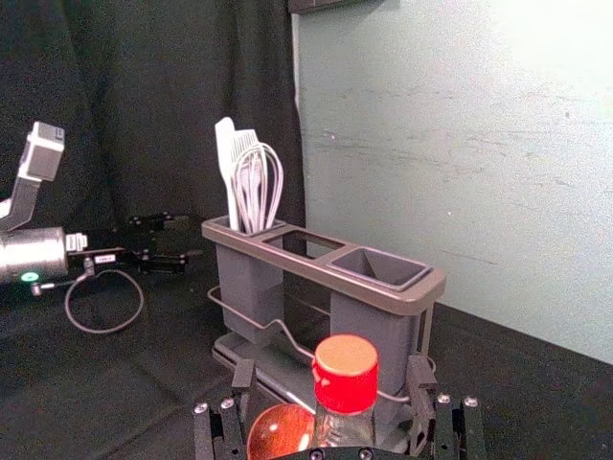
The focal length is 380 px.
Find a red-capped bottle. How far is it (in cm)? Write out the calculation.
Location: (346, 363)
Edges: (315, 390), (375, 391)
Span in pixels = √((375 − 315)² + (391 − 390)²) = 60 px
Physical span ≈ 2.7 cm
Distance from the camera = focal length × physical span / span in pixels = 380 × 2.7 / 60 = 17.1 cm
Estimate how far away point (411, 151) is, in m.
0.83
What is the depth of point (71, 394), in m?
0.38
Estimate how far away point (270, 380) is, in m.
0.37
